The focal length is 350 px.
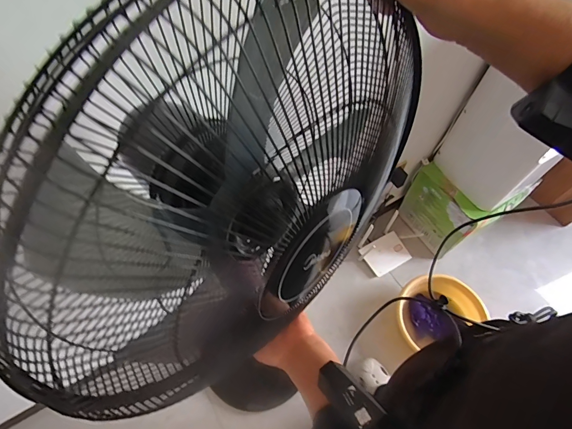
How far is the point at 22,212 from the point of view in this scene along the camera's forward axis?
17.0cm

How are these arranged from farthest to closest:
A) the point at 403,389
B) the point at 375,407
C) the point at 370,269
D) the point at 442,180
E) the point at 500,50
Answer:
1. the point at 370,269
2. the point at 442,180
3. the point at 403,389
4. the point at 375,407
5. the point at 500,50

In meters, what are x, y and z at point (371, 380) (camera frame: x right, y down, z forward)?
(0.278, 0.539, 1.129)

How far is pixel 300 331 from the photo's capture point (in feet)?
1.444

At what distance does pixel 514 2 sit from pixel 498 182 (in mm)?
1206

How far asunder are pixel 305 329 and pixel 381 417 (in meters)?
0.151

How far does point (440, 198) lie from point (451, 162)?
15.0 cm

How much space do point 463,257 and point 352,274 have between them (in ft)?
1.550

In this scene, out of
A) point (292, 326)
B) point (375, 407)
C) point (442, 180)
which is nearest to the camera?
point (375, 407)

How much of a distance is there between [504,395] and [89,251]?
0.395 m

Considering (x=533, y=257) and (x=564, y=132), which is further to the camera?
(x=533, y=257)

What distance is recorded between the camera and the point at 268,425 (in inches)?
43.70

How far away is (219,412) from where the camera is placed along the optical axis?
1111mm

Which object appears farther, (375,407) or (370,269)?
(370,269)

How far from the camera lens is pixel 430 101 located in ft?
3.637

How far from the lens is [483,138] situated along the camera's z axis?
1.163 meters

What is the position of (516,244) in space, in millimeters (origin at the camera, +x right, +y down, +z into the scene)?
(963, 126, 1450)

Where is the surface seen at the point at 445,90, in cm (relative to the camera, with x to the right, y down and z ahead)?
(48.1, -37.3, 104.5)

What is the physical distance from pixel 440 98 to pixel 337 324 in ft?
2.795

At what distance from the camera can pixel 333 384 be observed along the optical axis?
33.3cm

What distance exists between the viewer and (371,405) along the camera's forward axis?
0.315 metres

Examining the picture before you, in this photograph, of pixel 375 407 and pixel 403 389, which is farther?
pixel 403 389

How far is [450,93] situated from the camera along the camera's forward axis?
41.36 inches
